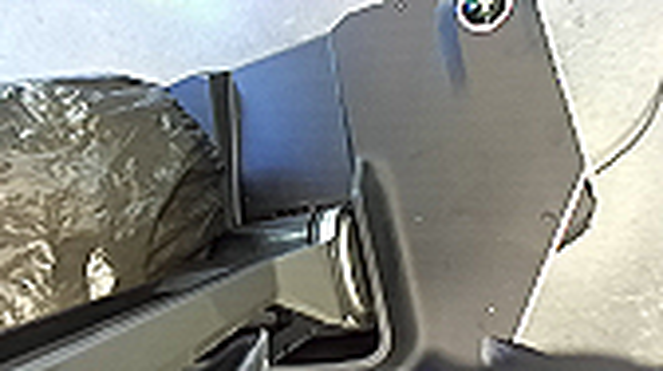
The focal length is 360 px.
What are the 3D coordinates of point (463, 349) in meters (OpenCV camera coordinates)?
(0.135, 0.167, 0.362)

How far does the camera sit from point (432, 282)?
37.7 centimetres

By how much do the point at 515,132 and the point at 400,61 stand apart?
150 millimetres

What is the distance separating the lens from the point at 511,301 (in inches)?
13.79

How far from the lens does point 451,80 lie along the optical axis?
1.293 ft

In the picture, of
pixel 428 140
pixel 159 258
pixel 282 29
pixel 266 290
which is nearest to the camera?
pixel 266 290

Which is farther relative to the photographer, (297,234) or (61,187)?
(297,234)

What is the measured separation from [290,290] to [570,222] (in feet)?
0.918

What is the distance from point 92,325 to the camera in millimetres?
198

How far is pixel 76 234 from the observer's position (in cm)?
26.7

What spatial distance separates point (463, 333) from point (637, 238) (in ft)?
1.373

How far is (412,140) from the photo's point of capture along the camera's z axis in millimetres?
402

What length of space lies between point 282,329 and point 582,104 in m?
0.604

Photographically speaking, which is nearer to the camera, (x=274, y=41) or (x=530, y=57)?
(x=530, y=57)

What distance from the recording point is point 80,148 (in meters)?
0.281

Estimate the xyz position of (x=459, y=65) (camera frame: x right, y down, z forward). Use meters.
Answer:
(0.142, -0.132, 0.391)

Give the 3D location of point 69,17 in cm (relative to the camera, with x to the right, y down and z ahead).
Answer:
(-70.0, -45.0, 95.2)

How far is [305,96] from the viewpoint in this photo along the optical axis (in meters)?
0.497

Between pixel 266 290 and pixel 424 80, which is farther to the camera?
pixel 424 80

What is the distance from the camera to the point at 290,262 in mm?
274

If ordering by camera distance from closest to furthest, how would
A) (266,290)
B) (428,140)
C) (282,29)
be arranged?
(266,290) → (428,140) → (282,29)

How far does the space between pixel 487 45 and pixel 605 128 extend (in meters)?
0.353

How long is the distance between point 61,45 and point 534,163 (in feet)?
3.980
